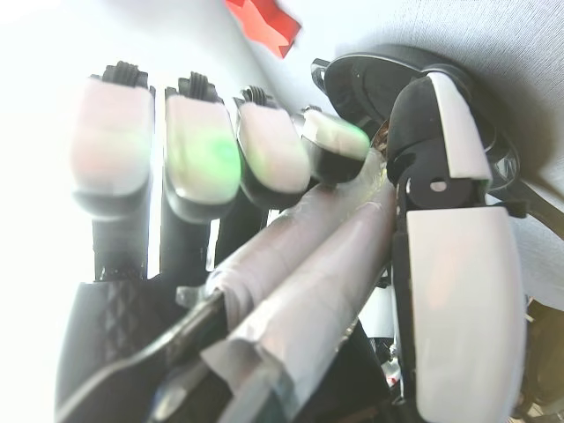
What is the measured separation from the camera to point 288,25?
21.6cm
